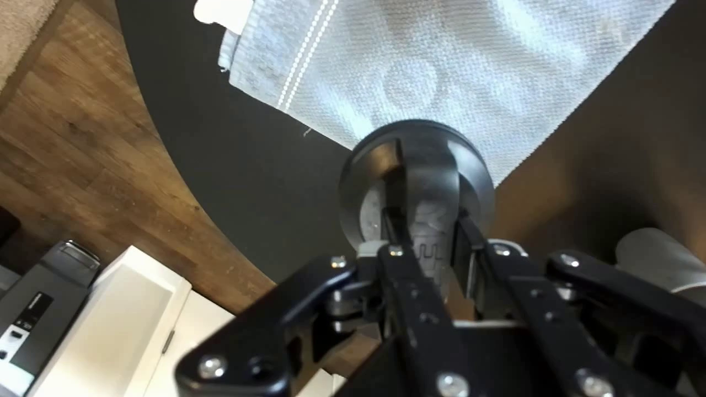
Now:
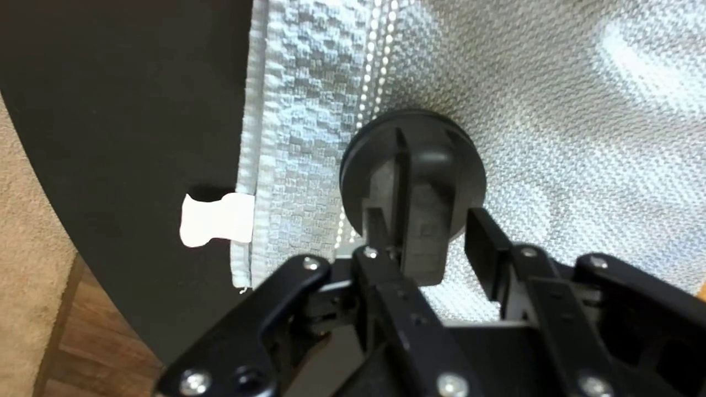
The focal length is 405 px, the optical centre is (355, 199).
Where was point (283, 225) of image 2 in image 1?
[266, 30]
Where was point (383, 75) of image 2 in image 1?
out of view
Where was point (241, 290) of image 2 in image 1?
[222, 69]
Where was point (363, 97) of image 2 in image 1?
out of view
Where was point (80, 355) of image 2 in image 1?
[14, 143]
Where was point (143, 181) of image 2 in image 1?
out of view
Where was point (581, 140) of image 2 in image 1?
[467, 44]
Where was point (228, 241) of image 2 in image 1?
[224, 29]
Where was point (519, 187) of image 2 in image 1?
[422, 63]
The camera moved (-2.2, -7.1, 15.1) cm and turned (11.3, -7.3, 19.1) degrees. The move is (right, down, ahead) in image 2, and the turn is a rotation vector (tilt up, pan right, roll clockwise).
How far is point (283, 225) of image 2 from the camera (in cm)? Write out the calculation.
Match in image 1: (266, 30)
Lens distortion: small
Without the rotation = (266, 30) rotated by (-11.3, 7.3, -19.1) degrees = (288, 146)
Shift in y = 146 - 225 = -79 px
Pixels from centre = 146 - 199 = -53 px
Depth = (focal length · move down - pixels from centre · move ahead) / shift = (405 · (-7.1) - (-53) · 15.1) / (-79) = (-2875.5 - (-800.3)) / (-79) = -2075.2 / (-79) = 26.3 cm
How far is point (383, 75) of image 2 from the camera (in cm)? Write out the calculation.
Match in image 1: out of view, so can't triangulate
Depth by eye ≈ 22.1 cm
